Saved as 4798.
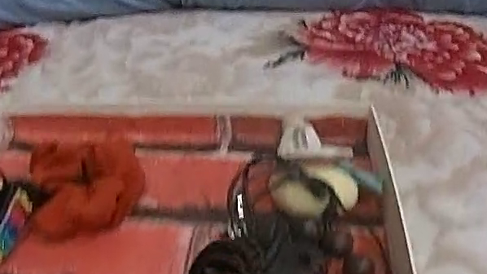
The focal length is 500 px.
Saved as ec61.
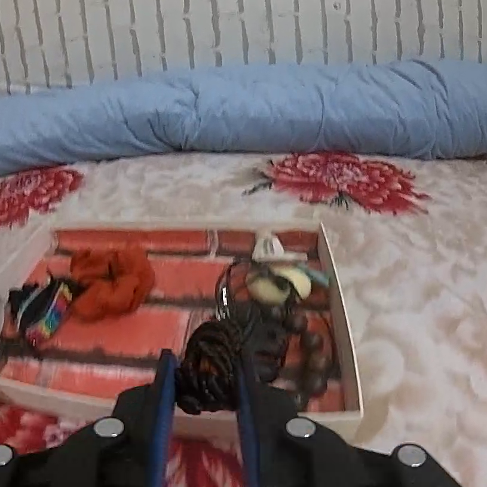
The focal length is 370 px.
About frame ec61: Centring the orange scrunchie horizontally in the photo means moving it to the right.
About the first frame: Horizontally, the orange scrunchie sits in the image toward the left.
